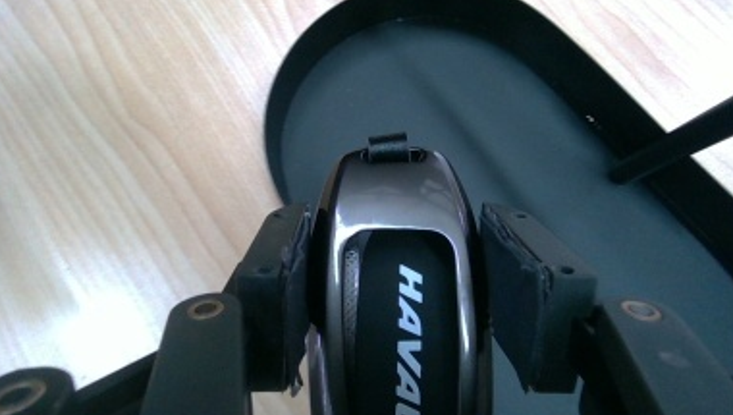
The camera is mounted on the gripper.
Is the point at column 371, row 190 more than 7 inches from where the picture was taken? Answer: Nope
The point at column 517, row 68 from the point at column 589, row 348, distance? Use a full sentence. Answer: The estimated distance from the point at column 589, row 348 to the point at column 517, row 68 is 8 inches.
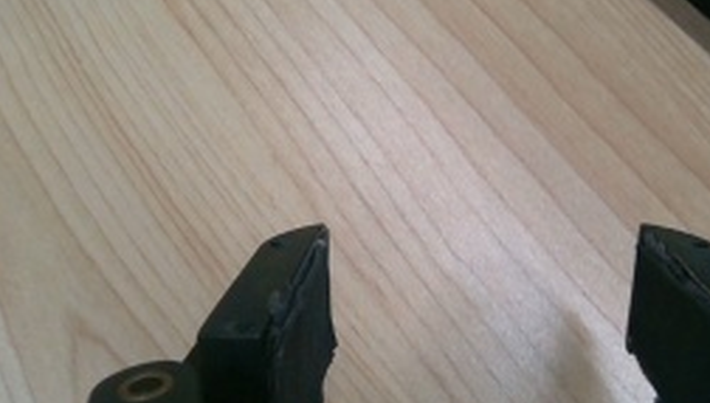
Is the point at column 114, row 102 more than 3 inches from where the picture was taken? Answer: Yep
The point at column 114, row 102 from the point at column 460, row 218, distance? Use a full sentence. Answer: The estimated distance from the point at column 460, row 218 to the point at column 114, row 102 is 4 inches.
